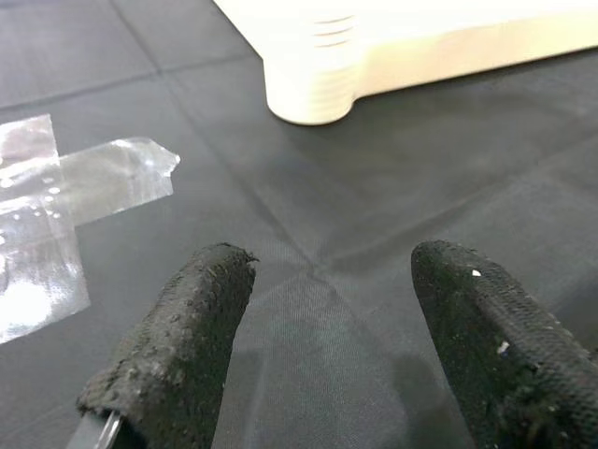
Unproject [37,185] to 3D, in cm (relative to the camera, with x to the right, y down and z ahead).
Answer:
(-12.8, -2.1, 18.3)

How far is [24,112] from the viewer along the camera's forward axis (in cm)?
22.4

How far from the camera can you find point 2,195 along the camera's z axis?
17.7cm

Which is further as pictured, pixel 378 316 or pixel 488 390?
pixel 378 316

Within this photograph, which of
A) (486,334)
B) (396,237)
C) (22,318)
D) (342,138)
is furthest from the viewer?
(342,138)

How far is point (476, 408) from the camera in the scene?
73mm

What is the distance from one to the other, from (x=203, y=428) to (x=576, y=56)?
0.38m

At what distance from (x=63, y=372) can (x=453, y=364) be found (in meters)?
0.12

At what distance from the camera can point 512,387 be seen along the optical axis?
0.06m

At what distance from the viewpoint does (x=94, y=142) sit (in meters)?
0.21

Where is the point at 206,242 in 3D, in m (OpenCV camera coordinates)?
(-0.042, 0.006, 0.168)

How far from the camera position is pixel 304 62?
0.20m

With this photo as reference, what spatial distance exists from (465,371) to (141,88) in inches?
9.88

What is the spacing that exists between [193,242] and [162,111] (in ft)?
0.35

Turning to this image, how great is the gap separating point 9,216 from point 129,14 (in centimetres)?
24.3

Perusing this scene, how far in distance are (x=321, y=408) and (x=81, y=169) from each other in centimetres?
16.2

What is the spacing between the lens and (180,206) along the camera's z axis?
17.9 centimetres

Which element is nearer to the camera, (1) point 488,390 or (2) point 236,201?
(1) point 488,390

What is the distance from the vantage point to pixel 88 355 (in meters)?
0.13

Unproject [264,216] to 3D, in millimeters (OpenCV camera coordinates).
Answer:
(-18, -6, 180)

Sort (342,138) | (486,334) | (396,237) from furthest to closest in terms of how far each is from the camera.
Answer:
(342,138) > (396,237) > (486,334)

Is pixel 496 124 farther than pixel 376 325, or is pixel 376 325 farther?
pixel 496 124

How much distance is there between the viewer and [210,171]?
0.647 ft
